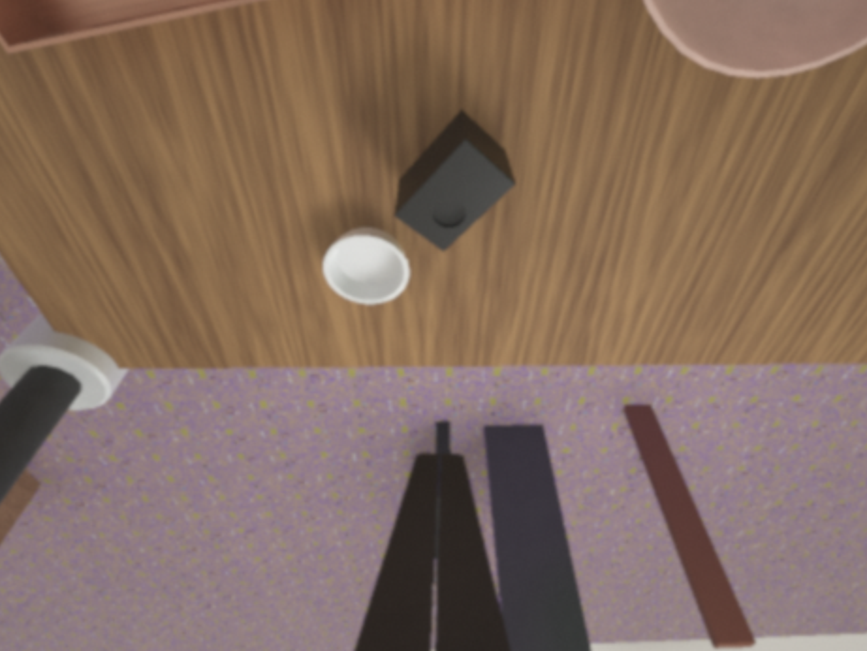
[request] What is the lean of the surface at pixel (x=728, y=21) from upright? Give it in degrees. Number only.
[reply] 43
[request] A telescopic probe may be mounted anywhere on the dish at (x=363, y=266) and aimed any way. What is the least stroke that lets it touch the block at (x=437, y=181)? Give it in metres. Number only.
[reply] 0.035
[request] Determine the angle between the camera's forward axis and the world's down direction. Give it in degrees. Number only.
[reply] 43
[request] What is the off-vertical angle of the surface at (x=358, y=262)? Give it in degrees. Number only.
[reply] 90
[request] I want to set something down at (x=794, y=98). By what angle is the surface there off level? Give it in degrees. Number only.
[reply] 0
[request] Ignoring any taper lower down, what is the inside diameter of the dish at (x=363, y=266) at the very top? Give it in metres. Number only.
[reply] 0.058
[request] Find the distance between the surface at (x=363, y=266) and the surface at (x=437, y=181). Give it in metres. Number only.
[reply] 0.123
